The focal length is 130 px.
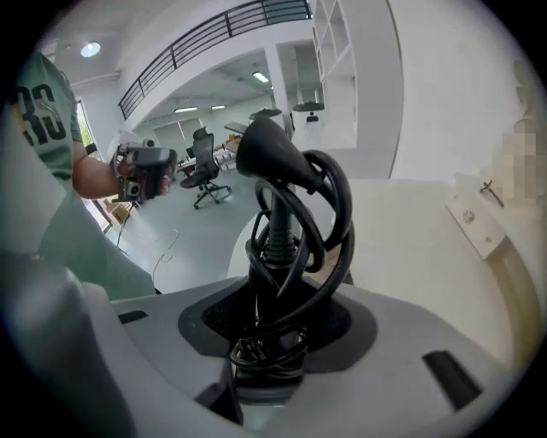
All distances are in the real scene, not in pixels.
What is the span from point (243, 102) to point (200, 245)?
5.609 m

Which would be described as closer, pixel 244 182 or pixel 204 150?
pixel 204 150

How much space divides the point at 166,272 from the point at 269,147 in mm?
1620

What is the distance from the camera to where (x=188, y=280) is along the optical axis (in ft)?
3.182

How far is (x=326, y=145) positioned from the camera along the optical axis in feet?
2.031

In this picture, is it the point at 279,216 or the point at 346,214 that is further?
the point at 279,216

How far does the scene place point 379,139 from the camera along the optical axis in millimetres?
497

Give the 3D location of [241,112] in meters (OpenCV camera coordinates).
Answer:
(-1.351, -4.025, 4.143)

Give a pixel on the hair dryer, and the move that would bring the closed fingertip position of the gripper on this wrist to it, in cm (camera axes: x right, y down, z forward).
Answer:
(276, 162), offset (0.7, -8.5, -3.2)

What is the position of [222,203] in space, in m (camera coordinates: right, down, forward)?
(-0.772, -0.184, 1.775)

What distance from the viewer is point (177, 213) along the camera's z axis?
1800 millimetres

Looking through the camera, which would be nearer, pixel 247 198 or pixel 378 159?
pixel 378 159

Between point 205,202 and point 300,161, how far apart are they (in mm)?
2130

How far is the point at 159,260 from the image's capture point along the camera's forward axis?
1147mm

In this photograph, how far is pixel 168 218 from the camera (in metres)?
1.741

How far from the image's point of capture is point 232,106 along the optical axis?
13.413 feet

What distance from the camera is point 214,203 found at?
1.811 meters

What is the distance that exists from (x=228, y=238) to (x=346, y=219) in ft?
4.394
